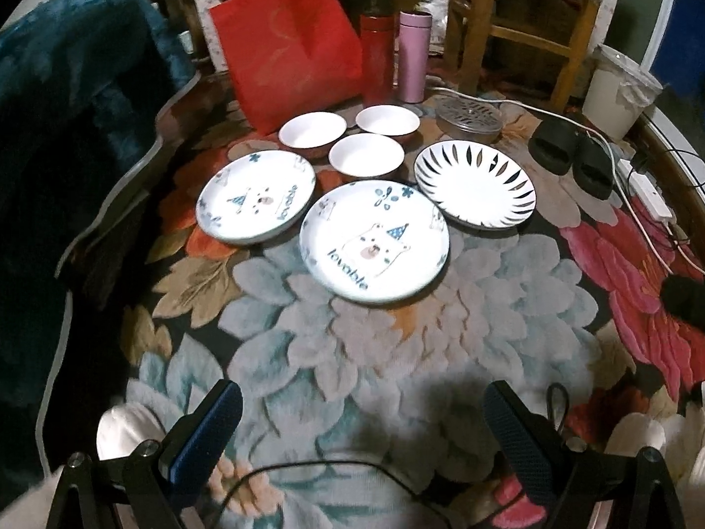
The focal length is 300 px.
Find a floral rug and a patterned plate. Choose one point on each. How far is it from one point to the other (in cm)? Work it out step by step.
Floral rug: at (558, 300), depth ≈ 36.2 cm
Patterned plate: at (373, 241), depth ≈ 39.6 cm
Offset in the image plane ≈ 26.8 cm
Depth offset = 39.6 - 36.2 = 3.4 cm
Distance = sqrt(offset in the image plane^2 + depth offset^2) = sqrt(26.8^2 + 3.4^2) = 27.0 cm
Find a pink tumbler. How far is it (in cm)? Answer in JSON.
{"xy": [412, 83], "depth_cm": 52.4}
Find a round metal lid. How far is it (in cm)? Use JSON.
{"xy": [472, 117], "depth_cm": 49.2}
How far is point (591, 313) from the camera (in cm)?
35.1
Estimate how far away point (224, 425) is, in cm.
9.5
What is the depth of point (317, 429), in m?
0.302
